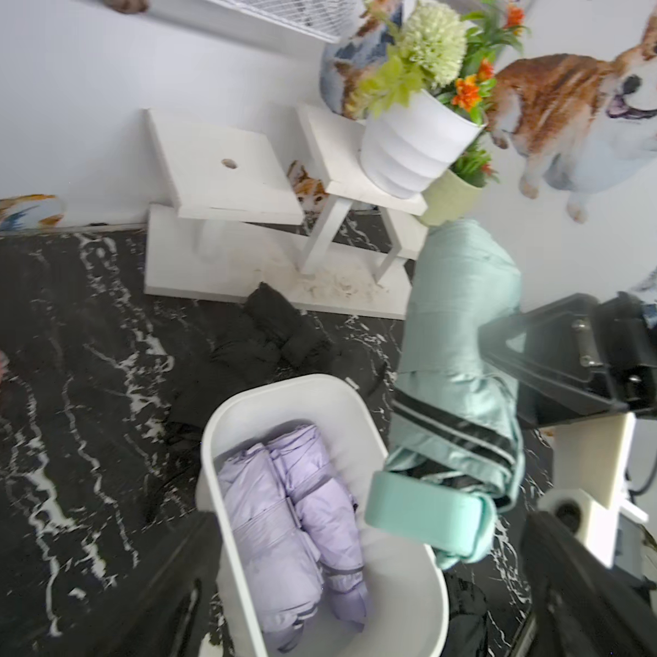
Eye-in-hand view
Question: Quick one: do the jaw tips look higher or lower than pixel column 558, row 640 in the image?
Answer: higher

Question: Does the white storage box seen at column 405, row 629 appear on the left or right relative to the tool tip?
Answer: right

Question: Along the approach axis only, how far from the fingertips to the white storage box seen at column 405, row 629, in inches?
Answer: 4.6

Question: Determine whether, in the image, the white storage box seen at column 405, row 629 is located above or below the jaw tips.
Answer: below

